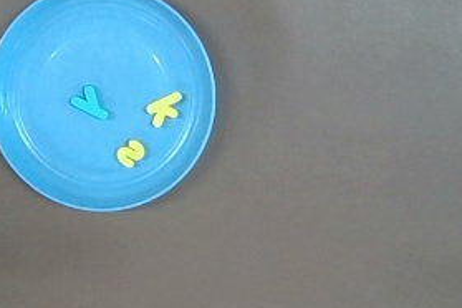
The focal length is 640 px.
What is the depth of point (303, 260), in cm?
60.0
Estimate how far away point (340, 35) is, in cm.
56.7
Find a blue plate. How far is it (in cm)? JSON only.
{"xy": [100, 75], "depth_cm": 56.7}
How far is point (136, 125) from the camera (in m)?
0.573
